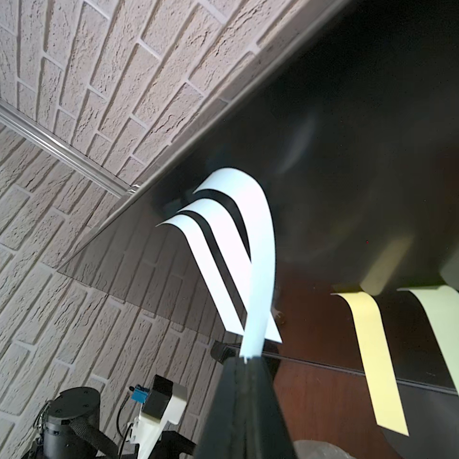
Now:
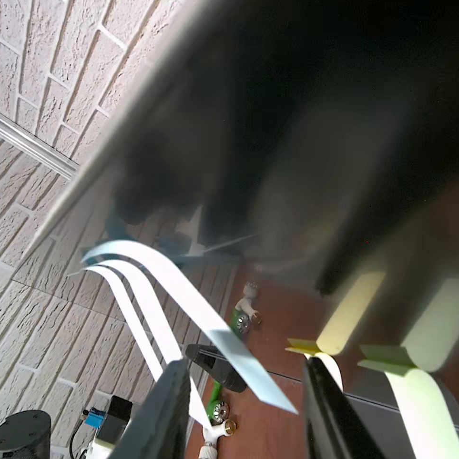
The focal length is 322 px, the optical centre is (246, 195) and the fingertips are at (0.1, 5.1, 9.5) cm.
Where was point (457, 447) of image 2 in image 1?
out of view
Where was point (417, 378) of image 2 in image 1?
[446, 293]
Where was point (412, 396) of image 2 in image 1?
[437, 308]
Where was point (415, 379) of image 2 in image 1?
[445, 294]
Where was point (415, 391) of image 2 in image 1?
[440, 303]
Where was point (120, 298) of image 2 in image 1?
[195, 245]
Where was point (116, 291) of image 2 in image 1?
[192, 239]
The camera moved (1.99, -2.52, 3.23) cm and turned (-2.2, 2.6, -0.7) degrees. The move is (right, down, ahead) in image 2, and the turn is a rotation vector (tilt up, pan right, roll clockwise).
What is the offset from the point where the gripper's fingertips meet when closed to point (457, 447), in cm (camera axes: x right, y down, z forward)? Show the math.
In image 1: out of view, so can't triangulate
Depth by eye ≈ 10.7 cm
Right of the camera ≈ 7.0 cm
Down from the camera ≈ 7.9 cm
Offset = (right, down, depth) − fingertips = (7.0, 7.9, 10.7) − (0.1, 5.1, 9.5) = (6.9, 2.8, 1.2) cm
Would closing now pinch that exact spot? no
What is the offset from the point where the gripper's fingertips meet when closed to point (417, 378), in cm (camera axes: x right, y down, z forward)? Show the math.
In image 1: (446, 293)
Lens distortion: small
With the camera's turn undone = (446, 293) rotated by (2.2, -2.6, 0.7) degrees = (423, 280)
Disparity in y = 280 − 378 = -98 px
Pixels from centre = 280 − 195 = 85 px
Depth = (focal length × move down − pixels from centre × move ahead) ÷ disparity = (322 × (-2.52) − 85 × 3.23) ÷ (-98) = (-811.44 − 274.55) ÷ (-98) = -1085.99 ÷ (-98) = 11.1 cm
Right of the camera ≈ 5.9 cm
Down from the camera ≈ 5.9 cm
Offset = (right, down, depth) − fingertips = (5.9, 5.9, 11.1) − (0.1, 5.1, 9.5) = (5.8, 0.8, 1.6) cm
Would closing now pinch that exact spot? no
